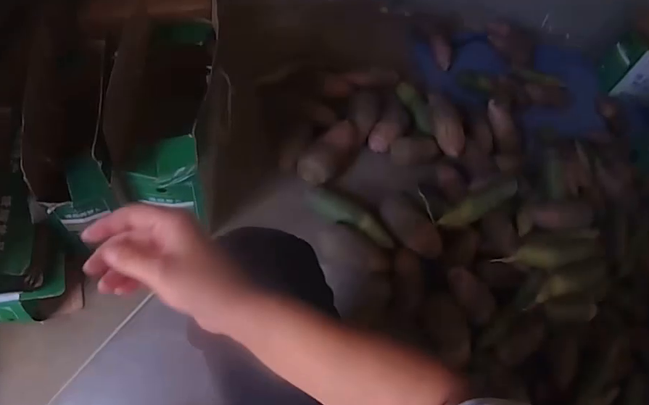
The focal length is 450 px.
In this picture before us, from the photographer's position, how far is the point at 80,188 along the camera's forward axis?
627mm

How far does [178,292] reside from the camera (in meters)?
0.286

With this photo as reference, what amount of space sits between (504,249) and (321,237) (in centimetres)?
39.8

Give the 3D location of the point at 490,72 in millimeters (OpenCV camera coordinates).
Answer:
(519, -398, 1270)

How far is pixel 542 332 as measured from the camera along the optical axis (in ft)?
2.526

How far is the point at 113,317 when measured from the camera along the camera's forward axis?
31.71 inches

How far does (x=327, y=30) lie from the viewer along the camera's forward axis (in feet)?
4.056

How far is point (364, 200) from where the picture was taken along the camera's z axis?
0.961m

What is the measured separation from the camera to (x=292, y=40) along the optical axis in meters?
1.195

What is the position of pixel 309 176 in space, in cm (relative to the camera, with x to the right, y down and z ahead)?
(-3.2, -5.7, 95.9)

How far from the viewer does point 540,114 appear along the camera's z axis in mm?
1238

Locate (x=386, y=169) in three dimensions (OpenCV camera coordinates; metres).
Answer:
(0.141, -0.075, 1.009)

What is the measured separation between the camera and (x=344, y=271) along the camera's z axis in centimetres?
83.8
